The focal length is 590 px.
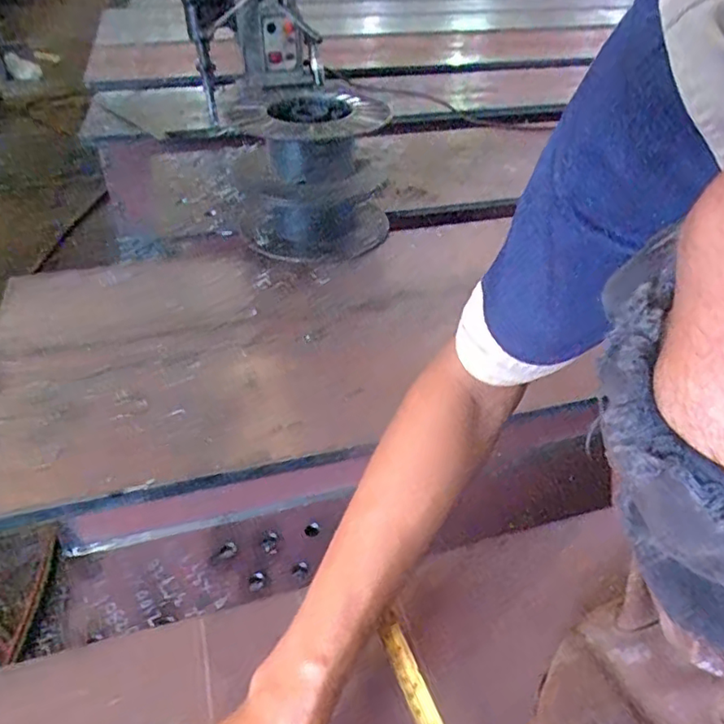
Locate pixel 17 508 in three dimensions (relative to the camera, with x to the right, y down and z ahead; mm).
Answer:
(-329, 140, 567)

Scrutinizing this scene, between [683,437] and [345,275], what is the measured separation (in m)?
0.820

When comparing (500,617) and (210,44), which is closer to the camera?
(500,617)

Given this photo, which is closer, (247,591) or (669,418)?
(669,418)

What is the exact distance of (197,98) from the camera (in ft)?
5.842

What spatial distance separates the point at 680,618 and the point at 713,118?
25.0cm

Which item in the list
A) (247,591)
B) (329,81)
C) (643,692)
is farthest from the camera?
(329,81)

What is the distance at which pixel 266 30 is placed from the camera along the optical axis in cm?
166.9

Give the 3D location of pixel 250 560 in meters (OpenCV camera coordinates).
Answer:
(-0.188, 0.333, 0.995)

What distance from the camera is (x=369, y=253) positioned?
40.53 inches

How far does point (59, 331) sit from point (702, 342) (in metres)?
0.985

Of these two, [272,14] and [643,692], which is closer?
[643,692]

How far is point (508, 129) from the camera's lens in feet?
5.396

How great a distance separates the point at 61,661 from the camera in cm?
46.4

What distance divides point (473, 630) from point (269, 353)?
0.440 meters

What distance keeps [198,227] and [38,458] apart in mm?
569

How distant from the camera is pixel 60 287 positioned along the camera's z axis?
0.902 meters

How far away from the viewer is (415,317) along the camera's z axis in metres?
0.886

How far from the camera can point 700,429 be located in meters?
0.160

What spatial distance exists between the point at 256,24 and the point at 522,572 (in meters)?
1.601

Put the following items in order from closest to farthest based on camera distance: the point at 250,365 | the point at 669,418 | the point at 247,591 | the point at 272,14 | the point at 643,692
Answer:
the point at 669,418
the point at 643,692
the point at 250,365
the point at 247,591
the point at 272,14

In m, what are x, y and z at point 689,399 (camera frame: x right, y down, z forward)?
(0.088, 0.010, 0.159)

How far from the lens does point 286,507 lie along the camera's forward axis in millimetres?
1071
